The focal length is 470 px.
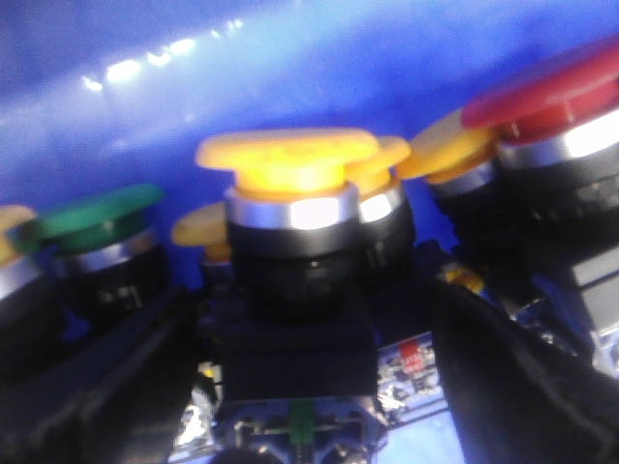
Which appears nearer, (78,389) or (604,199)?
(78,389)

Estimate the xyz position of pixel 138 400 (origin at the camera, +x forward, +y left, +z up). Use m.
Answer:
(0.083, 0.030, -0.033)

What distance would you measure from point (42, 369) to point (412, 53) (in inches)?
5.12

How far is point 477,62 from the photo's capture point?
147 mm

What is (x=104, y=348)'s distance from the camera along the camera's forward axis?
0.274 ft

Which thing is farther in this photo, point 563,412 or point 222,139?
point 222,139

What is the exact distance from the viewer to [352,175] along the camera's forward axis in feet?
0.398

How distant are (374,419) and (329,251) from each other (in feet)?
0.124

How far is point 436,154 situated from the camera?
125 mm

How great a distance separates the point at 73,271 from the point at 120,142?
0.049m

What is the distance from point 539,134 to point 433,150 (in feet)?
0.098

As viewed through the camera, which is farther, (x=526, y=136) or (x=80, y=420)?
(x=526, y=136)

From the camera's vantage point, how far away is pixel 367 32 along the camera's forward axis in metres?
0.147

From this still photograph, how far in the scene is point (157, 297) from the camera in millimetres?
109

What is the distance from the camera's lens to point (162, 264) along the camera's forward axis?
0.446ft

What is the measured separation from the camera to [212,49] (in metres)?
0.149

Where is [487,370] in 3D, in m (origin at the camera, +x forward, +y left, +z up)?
(0.089, -0.033, -0.030)

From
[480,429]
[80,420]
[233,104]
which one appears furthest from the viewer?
[233,104]

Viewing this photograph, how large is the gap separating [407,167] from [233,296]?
0.057 meters

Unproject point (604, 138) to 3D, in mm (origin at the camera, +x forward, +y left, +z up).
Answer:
(94, -58, 14)

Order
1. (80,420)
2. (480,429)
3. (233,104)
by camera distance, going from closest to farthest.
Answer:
(80,420) → (480,429) → (233,104)

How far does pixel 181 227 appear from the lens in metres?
0.131

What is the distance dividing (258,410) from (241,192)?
0.151ft
